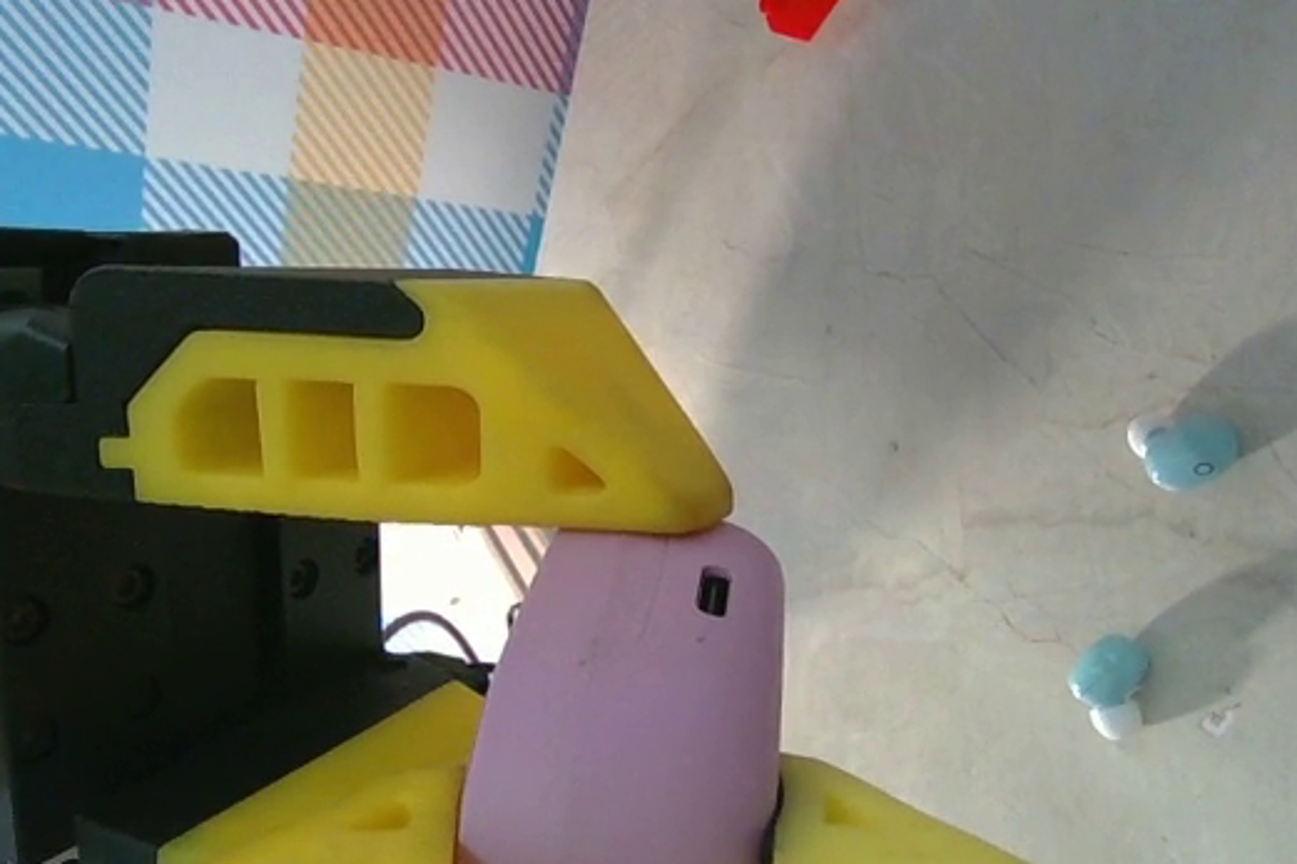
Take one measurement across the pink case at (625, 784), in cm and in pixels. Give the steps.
Actual size ≈ 2.5 cm
Edges: (466, 775), (777, 793)
Apparent size = √((777 − 466)² + (793 − 775)²) = 312 px
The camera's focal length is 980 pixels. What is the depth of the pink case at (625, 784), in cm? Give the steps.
Depth = focal length × actual size / apparent size = 980 × 2.5 / 312 = 7.9 cm
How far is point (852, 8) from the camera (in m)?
0.380
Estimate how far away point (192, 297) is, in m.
0.102
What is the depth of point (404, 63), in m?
0.643
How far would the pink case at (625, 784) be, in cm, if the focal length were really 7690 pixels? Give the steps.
Depth = focal length × actual size / apparent size = 7690 × 2.5 / 312 = 61.6 cm
